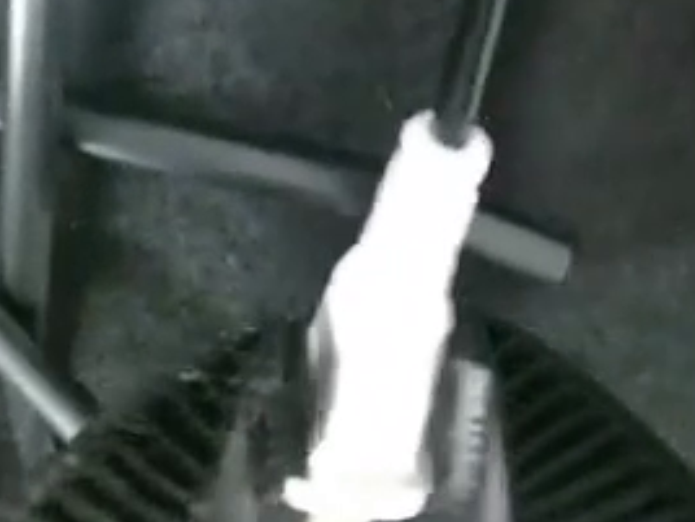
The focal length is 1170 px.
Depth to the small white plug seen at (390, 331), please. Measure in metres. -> 0.11
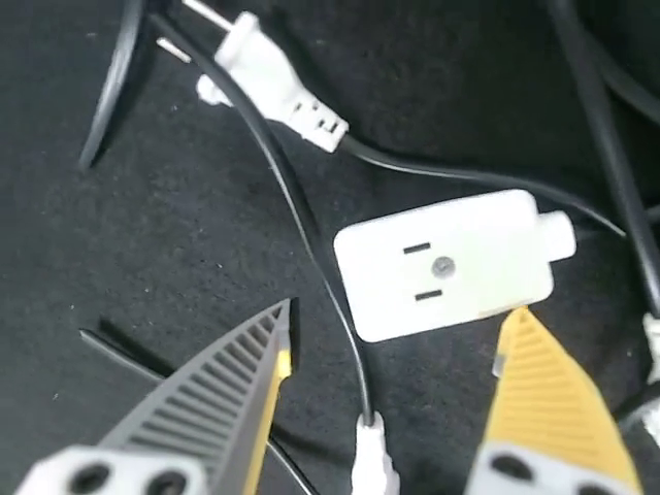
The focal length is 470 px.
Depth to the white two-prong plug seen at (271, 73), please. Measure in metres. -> 0.13
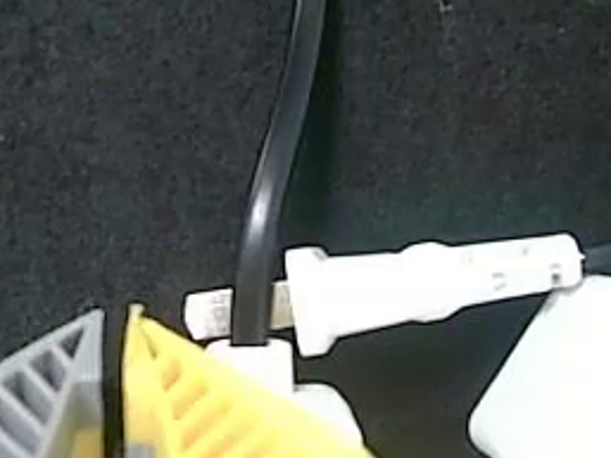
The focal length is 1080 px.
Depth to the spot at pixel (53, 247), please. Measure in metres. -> 0.16
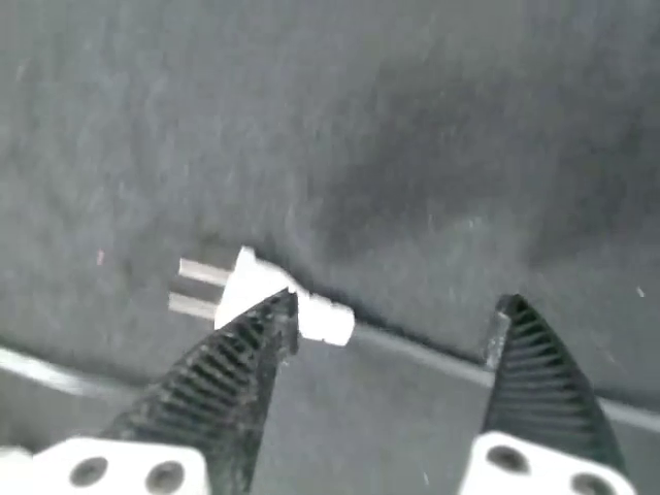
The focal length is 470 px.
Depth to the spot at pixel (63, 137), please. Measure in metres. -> 0.11
